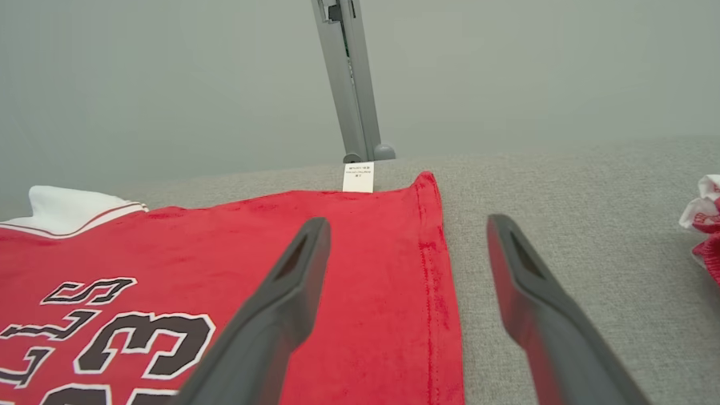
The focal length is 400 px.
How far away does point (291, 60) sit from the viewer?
674 mm

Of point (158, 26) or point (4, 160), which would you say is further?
point (4, 160)

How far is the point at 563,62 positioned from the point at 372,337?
1.939 feet

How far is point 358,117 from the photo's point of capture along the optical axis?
719mm

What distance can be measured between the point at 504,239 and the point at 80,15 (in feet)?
2.76

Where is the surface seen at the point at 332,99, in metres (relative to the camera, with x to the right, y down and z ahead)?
(-0.048, -0.181, 0.702)

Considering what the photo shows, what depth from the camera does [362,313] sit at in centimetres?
23.3

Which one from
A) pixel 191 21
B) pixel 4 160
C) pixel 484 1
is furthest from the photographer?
pixel 4 160

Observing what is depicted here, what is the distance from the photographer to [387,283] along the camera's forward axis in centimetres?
24.7

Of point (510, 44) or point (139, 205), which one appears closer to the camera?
point (139, 205)

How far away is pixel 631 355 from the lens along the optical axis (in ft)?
0.60

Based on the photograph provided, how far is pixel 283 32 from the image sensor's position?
2.138ft

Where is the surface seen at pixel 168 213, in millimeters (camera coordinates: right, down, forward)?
(-166, 9, 359)

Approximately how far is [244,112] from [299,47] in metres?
0.16

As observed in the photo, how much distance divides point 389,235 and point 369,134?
47.1cm

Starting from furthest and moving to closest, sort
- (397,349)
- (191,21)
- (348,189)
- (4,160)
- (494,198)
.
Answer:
(4,160)
(191,21)
(348,189)
(494,198)
(397,349)

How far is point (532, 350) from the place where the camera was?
0.248ft

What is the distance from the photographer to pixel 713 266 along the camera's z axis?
0.19 meters

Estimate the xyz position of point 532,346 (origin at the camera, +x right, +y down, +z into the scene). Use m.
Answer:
(0.034, 0.028, 0.076)

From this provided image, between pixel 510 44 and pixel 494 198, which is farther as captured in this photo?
pixel 510 44

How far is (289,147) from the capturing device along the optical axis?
76.3 centimetres

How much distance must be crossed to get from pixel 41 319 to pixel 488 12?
25.13 inches

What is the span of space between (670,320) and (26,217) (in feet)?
1.79
